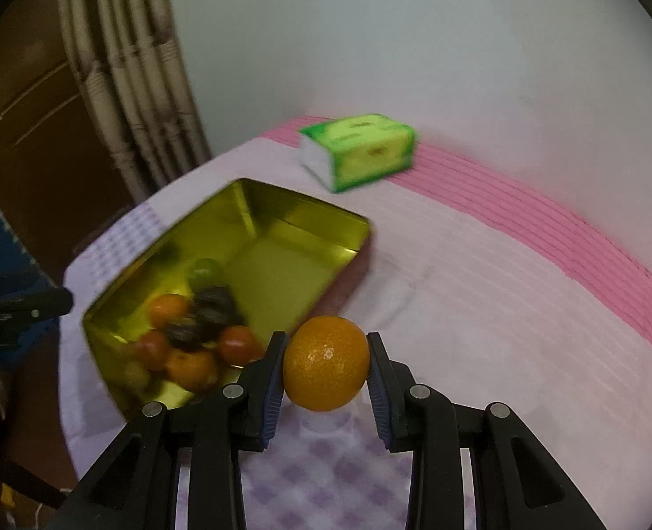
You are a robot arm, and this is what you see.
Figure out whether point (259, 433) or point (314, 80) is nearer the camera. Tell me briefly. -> The closer one is point (259, 433).
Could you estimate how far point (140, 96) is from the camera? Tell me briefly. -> Estimated at 707 mm.
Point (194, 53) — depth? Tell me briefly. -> Roughly 678 mm from the viewpoint.
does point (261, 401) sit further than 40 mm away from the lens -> Yes.
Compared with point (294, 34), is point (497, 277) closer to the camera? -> Yes.
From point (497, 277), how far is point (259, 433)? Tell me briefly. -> It comes to 248 mm.
